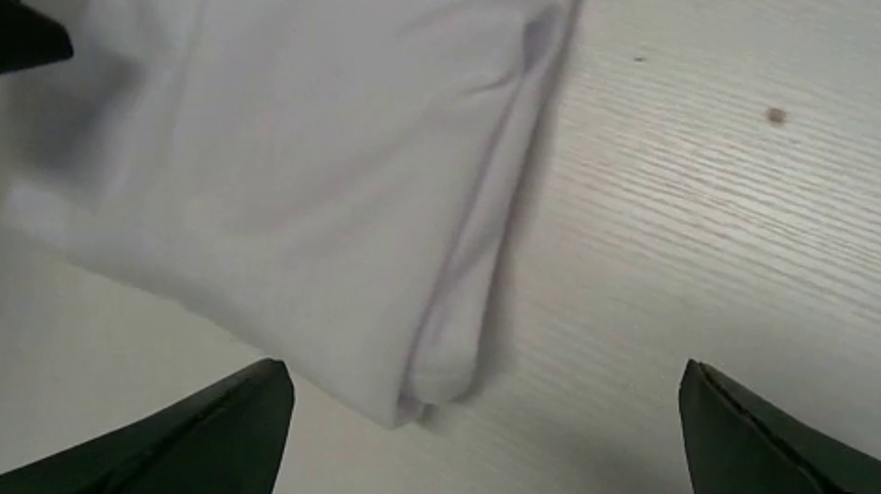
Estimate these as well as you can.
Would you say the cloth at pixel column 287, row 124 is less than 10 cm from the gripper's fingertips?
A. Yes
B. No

B

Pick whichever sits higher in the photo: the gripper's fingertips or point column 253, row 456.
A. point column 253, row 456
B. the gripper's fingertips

B

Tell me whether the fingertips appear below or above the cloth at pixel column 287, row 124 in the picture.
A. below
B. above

A

